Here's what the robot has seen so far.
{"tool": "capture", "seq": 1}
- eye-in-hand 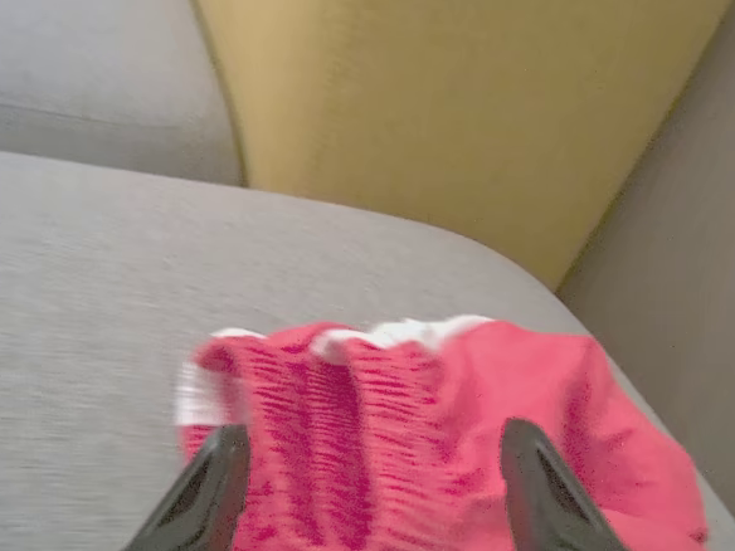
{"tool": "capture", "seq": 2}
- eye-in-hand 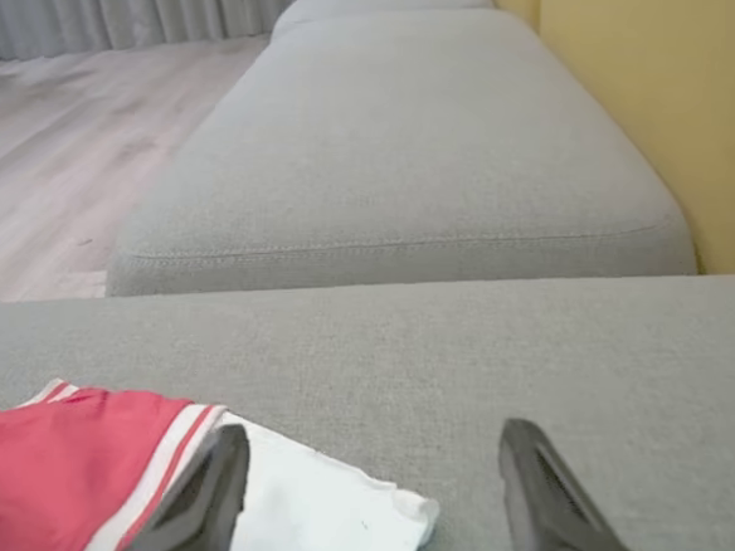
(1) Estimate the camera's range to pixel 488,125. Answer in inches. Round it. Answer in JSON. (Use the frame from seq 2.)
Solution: {"result_in": 29}
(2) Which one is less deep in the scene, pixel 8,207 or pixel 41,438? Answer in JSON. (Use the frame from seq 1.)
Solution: {"result": "pixel 41,438"}
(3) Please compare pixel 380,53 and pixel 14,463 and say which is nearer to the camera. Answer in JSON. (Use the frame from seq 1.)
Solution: {"result": "pixel 14,463"}
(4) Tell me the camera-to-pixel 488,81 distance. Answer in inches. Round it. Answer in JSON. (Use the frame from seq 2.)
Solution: {"result_in": 35}
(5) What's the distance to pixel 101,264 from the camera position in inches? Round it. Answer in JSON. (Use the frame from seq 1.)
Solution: {"result_in": 10}
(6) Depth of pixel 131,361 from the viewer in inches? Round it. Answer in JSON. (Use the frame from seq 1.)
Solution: {"result_in": 9}
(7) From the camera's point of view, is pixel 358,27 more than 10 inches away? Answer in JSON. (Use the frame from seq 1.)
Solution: {"result": true}
